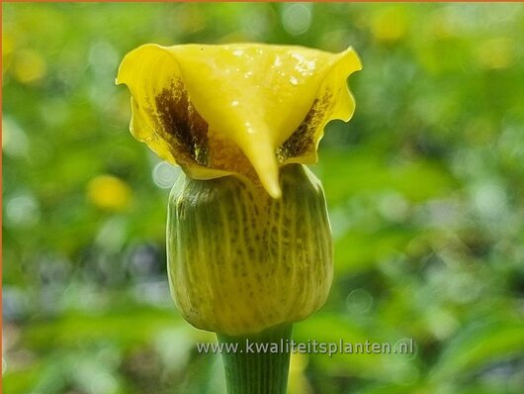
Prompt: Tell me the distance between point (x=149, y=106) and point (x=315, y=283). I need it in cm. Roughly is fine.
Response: 2 cm.

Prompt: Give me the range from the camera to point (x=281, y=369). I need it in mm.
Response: 105 mm.

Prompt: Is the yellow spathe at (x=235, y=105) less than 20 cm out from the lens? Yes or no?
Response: Yes.

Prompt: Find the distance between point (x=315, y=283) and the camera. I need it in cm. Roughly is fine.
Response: 10 cm.

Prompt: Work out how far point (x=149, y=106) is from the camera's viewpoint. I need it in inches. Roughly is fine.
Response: 4 in.

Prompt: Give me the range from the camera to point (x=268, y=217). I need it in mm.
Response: 103 mm.

